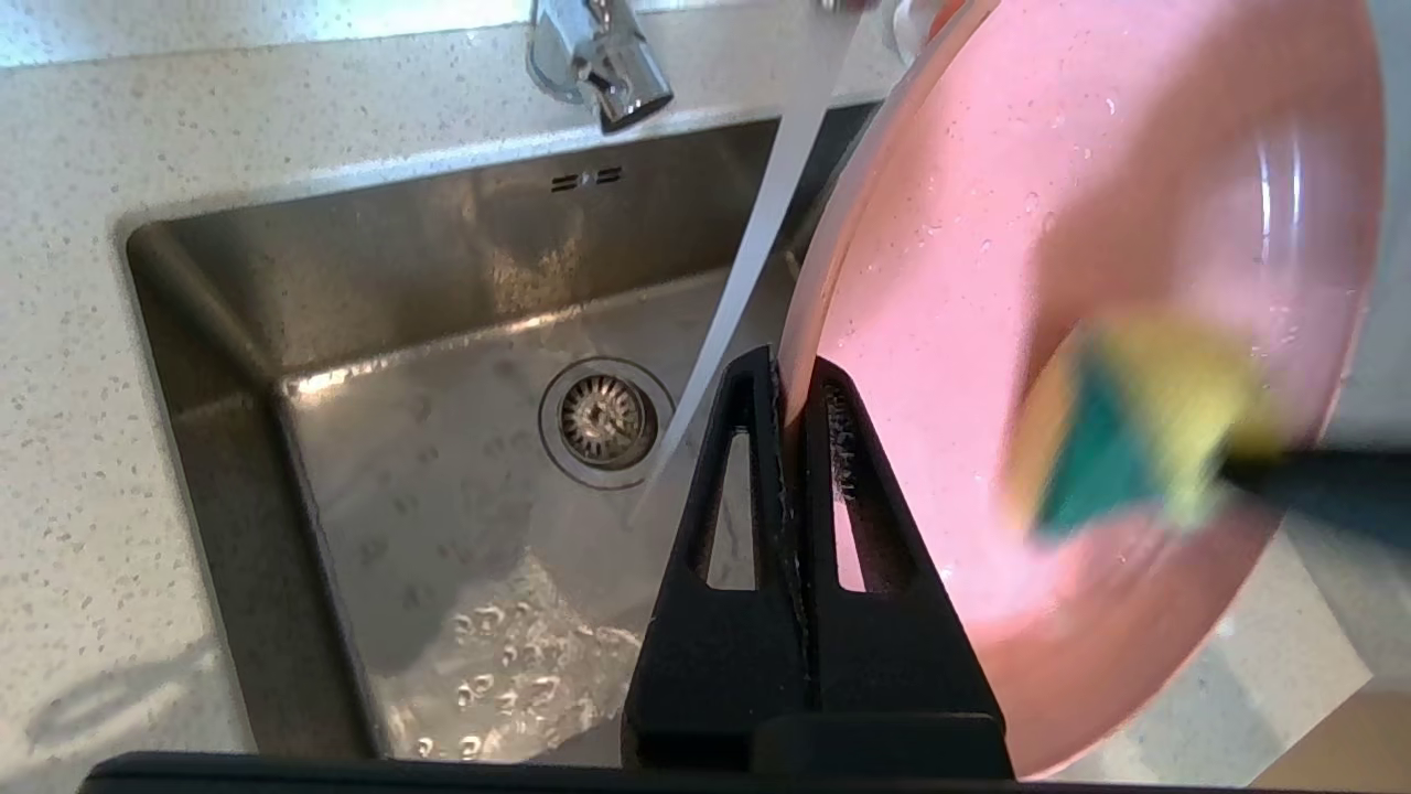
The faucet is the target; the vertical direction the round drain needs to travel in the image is up.
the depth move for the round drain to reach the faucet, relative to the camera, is closer
